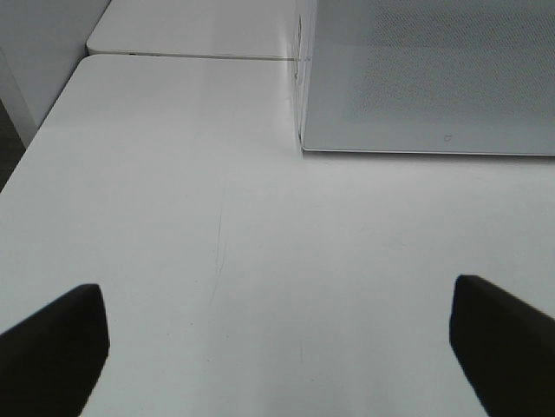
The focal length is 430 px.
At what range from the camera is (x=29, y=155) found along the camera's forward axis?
533mm

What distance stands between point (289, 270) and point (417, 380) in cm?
14.8

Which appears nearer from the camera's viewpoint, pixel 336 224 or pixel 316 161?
pixel 336 224

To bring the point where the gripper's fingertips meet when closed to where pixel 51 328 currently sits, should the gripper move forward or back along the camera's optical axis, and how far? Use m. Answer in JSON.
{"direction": "back", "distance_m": 0.028}

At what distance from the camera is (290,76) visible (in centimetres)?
66.1

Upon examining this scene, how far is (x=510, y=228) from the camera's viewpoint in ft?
1.55

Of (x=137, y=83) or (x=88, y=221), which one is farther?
(x=137, y=83)

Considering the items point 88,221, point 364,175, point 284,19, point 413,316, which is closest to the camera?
point 413,316

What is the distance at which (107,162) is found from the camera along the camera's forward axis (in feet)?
1.73

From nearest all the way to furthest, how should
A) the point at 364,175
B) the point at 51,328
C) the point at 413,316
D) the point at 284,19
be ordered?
1. the point at 51,328
2. the point at 413,316
3. the point at 364,175
4. the point at 284,19

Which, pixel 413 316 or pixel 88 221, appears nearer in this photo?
pixel 413 316

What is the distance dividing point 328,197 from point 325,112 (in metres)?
0.10

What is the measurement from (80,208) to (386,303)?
342mm

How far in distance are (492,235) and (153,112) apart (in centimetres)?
45.1

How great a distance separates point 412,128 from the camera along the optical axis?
0.50 meters

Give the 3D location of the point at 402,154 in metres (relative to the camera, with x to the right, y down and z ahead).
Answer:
(0.162, -0.045, 0.547)

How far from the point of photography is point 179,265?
433 millimetres

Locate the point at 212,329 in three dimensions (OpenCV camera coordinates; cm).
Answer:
(-5.8, 12.7, 38.9)

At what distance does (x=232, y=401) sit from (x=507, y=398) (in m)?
0.29

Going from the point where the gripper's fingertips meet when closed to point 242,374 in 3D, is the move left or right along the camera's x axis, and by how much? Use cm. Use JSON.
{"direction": "left", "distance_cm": 2.8}

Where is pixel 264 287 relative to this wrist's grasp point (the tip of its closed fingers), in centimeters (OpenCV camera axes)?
(-1.1, 6.4, 29.8)

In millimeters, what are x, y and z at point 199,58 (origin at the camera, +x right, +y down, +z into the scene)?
(-122, -210, 690)

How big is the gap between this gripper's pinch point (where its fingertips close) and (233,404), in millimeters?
270

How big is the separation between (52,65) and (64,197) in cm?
22.5

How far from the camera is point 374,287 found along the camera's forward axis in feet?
1.38

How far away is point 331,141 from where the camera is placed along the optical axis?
1.687ft

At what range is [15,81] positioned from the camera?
51.9cm
